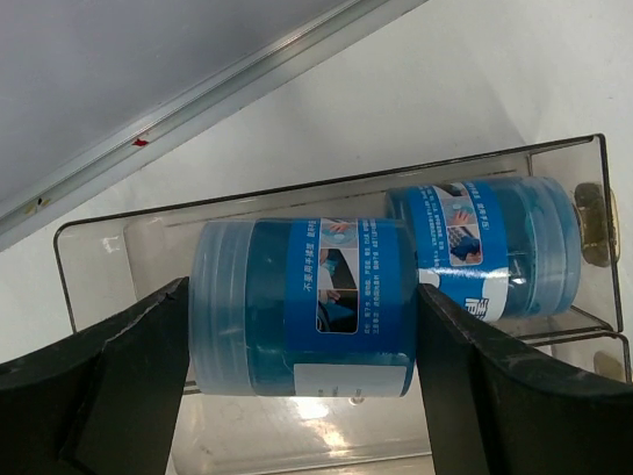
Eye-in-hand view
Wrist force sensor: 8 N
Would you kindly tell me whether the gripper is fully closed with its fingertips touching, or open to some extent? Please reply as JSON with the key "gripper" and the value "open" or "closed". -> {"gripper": "open"}
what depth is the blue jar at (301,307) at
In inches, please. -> 5.2 inches
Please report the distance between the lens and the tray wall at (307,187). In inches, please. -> 9.2 inches
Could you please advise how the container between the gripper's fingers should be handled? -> Grip its sides gently, keeping it level.
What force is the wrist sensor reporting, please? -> 8 N
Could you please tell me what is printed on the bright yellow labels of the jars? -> The labels on the jars are actually blue, not yellow, with white Chinese writing and small pictures.
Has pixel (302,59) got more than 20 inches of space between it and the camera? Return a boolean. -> false
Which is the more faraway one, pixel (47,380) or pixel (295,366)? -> pixel (295,366)
